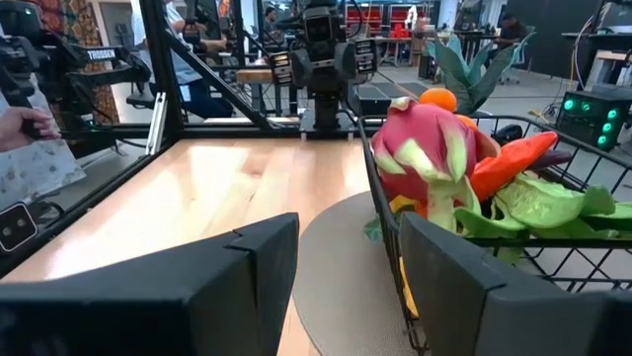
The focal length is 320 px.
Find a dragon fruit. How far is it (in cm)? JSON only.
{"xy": [429, 149], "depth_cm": 24.2}
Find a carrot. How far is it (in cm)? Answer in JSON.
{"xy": [497, 169], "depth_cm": 28.3}
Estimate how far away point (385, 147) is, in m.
0.265
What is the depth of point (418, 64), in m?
5.503
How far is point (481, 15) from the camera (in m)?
4.861
